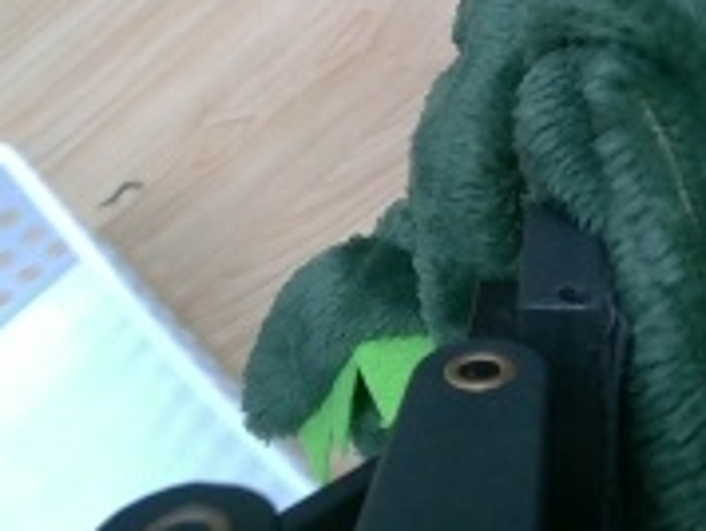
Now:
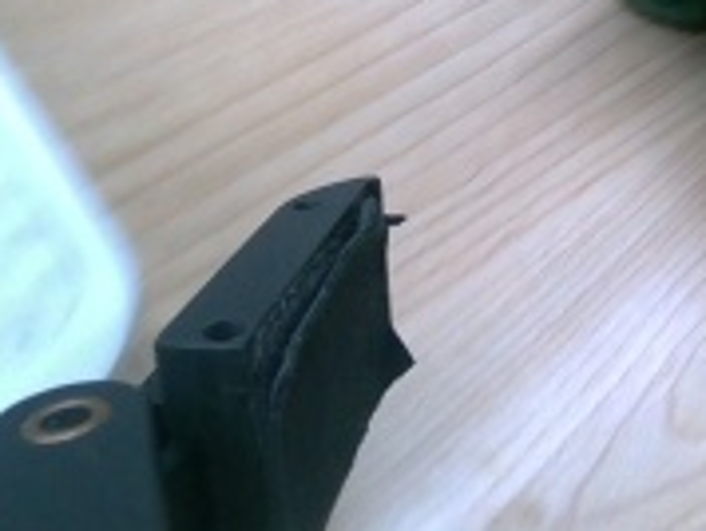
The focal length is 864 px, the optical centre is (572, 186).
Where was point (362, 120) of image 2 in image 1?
hidden
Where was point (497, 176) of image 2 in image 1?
hidden
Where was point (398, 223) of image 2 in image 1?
hidden
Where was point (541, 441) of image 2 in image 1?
out of view
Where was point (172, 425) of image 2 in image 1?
on the gripper
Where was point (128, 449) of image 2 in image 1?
on the gripper
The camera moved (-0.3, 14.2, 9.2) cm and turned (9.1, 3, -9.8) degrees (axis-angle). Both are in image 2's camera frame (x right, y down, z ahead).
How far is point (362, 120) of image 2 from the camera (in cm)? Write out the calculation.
Match in image 1: hidden, so can't triangulate
Depth ≈ 21.7 cm
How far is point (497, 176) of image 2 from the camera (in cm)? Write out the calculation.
Match in image 1: hidden, so can't triangulate
Depth ≈ 21.0 cm
